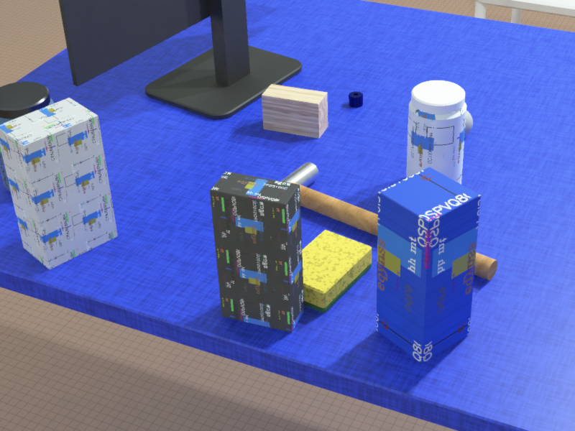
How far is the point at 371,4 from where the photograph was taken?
185.0cm

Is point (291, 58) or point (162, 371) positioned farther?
point (162, 371)

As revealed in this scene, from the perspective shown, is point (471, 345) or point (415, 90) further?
point (415, 90)

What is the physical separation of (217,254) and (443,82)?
397 mm

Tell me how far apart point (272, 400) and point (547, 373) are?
109.4cm

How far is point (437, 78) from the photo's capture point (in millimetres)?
1599

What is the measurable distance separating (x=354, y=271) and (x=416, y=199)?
0.650 ft

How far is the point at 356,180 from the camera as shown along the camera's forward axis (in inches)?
53.64

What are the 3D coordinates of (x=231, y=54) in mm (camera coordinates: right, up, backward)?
(-87, 247, -1561)

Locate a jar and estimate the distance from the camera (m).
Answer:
(436, 128), 1.256 m

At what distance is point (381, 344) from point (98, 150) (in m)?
0.405

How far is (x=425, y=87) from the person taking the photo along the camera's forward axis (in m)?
1.278

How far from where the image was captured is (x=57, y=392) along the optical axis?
2.119 m

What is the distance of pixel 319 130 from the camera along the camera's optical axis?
1452 millimetres

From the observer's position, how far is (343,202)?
127.4 cm

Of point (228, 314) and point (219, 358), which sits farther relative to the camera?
point (219, 358)

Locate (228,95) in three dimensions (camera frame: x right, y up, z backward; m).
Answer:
(-0.090, 0.184, -1.556)

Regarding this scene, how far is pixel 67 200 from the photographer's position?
1198mm
